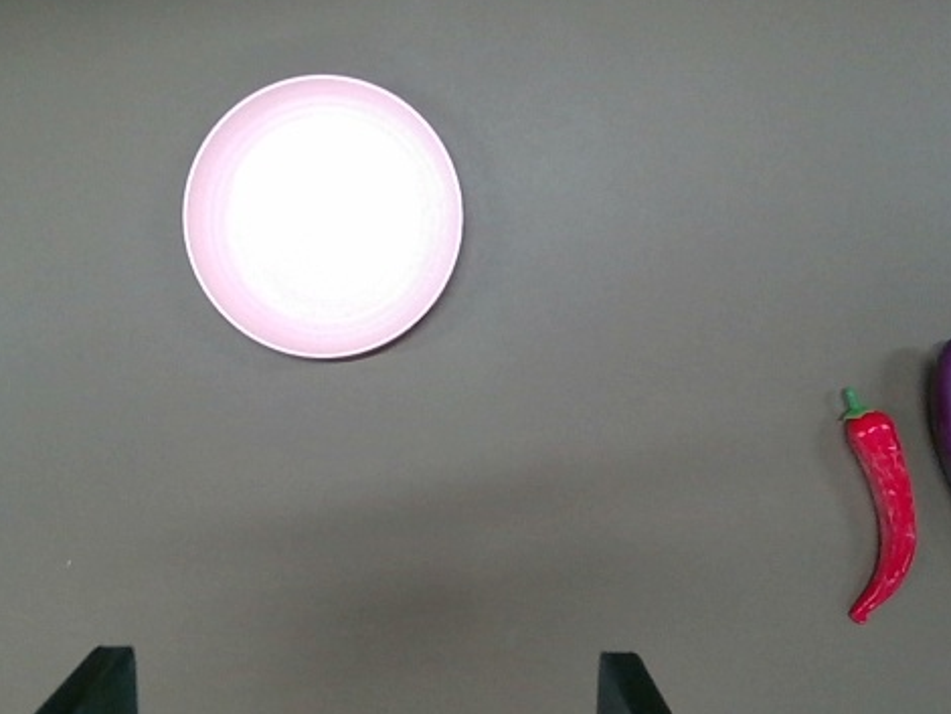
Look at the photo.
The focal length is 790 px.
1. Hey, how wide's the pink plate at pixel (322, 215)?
7.8 inches
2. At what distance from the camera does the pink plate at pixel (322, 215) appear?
22.3 inches
